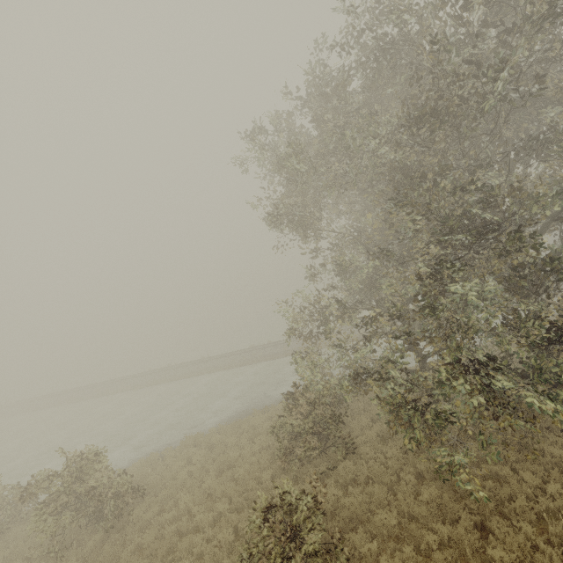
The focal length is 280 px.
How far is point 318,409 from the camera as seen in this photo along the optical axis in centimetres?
1110

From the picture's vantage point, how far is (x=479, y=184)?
8.06 m

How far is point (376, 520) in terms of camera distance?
771cm

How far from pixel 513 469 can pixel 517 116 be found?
11020mm

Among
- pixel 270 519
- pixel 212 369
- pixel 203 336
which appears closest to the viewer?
pixel 270 519

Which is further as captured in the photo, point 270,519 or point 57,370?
point 57,370

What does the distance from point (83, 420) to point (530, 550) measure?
32.8m

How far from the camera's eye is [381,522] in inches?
303

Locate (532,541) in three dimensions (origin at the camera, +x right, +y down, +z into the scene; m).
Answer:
(5.87, 6.07, 6.58)

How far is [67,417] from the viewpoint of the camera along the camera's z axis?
98.2 feet

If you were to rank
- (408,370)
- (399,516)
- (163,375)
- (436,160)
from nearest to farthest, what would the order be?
(436,160) < (399,516) < (408,370) < (163,375)

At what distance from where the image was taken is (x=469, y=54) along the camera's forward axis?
6.44 meters

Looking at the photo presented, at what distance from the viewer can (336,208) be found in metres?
12.7

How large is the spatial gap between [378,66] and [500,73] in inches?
133

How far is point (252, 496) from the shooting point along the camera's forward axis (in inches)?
407

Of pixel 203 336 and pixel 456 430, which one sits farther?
pixel 203 336

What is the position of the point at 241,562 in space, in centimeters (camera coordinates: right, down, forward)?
(-95, 666, 667)

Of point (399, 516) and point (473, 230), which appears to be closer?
point (473, 230)

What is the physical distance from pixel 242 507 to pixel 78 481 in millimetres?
6200

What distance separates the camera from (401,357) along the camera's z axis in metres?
8.52
